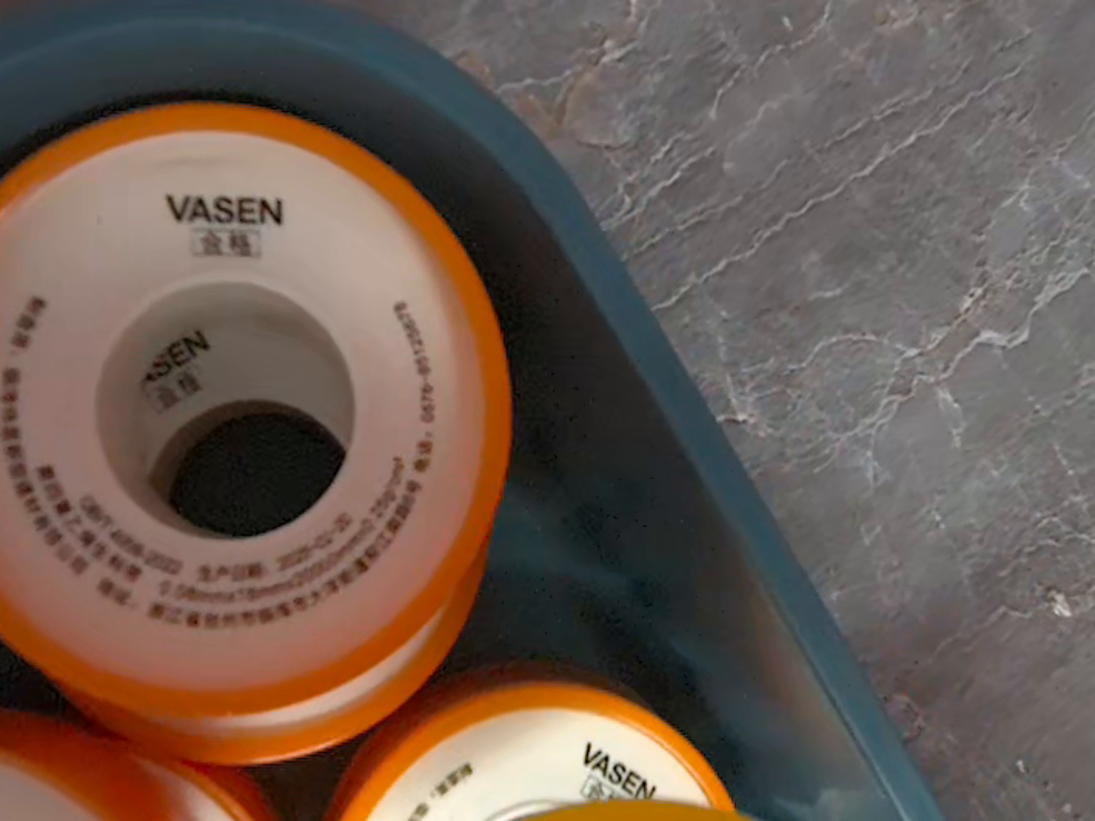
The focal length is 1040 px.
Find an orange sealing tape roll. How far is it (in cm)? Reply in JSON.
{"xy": [199, 288], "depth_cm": 13.2}
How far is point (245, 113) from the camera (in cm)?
12.8
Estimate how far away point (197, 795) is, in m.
0.148
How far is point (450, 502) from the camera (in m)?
0.135
